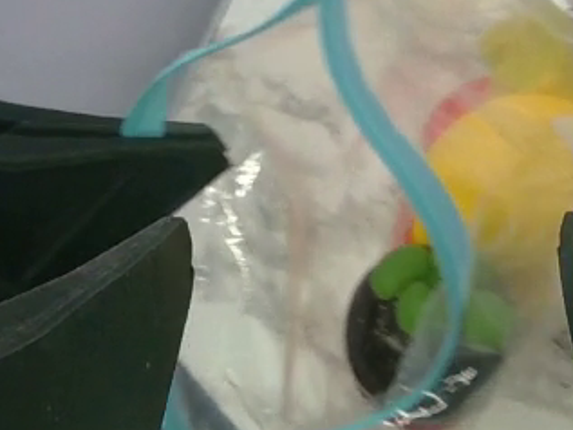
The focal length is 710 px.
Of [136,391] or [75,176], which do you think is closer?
[136,391]

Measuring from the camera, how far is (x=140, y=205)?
248 millimetres

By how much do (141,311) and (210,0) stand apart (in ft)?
1.91

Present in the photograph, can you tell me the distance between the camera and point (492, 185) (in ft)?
0.87

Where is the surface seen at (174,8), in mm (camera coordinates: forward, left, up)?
(650, 101, 188)

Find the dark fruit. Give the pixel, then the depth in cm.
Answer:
(425,335), 21.5 cm

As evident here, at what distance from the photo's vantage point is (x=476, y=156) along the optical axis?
0.27 metres

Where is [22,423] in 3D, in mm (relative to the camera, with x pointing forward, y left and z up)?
(92, 31, -24)

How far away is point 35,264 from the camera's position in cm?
23.8

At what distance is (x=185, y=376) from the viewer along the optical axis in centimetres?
58.8

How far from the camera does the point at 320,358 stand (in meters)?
0.49

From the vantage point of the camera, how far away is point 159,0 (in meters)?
0.64

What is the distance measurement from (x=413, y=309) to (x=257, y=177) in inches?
13.18

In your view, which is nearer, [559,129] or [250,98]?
[559,129]

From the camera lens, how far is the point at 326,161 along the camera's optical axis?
514 mm

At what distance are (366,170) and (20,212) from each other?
11.59 inches

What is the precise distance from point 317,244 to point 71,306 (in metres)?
0.41
